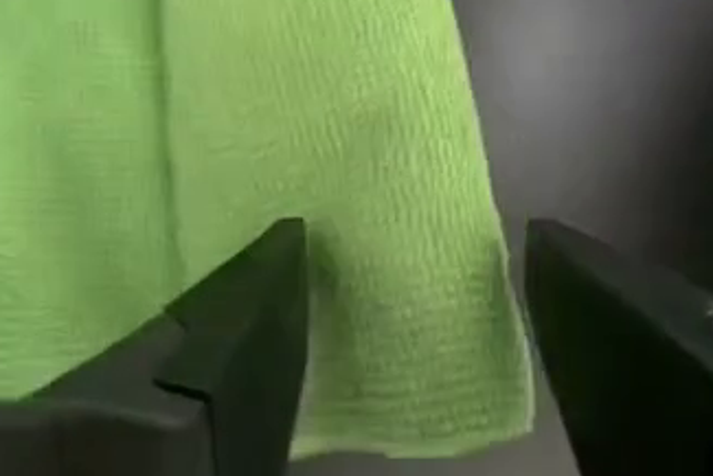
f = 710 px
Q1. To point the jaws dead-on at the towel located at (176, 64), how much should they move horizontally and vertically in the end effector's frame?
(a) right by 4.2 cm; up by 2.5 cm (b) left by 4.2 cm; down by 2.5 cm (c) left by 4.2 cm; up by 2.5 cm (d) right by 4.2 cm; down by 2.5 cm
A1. (c) left by 4.2 cm; up by 2.5 cm

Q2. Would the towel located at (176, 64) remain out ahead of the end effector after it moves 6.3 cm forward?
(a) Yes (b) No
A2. (b) No

